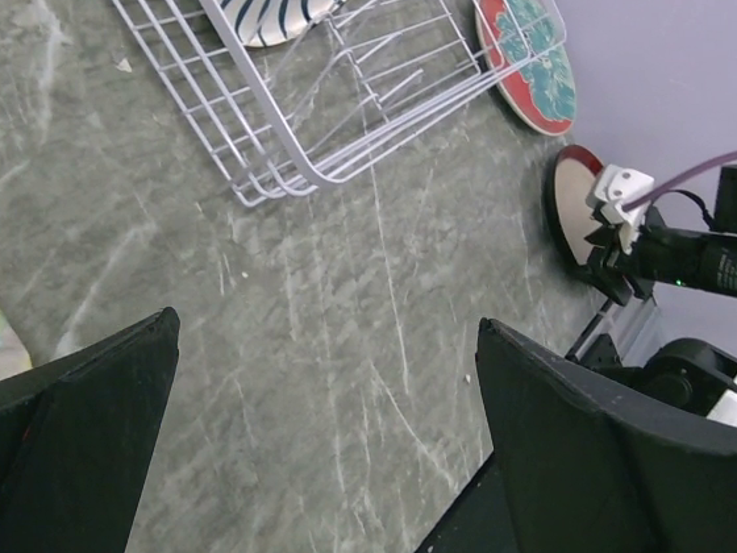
- Verify: the surface at [582, 8] has smaller depth from the camera than the surface at [566, 448].
- nope
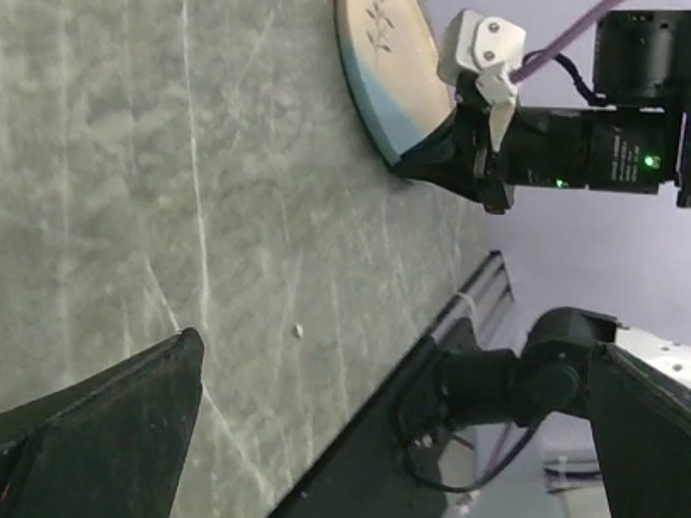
- Verify: the surface at [303, 329] has smaller depth from the camera than the surface at [36, 310].
- nope
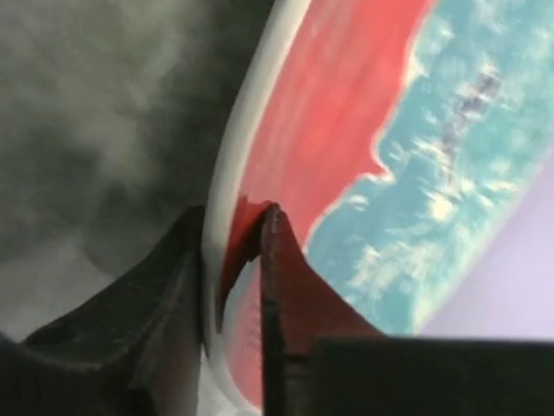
- Verify: the surface at [329, 325] has smaller depth from the camera than the surface at [132, 104].
- yep
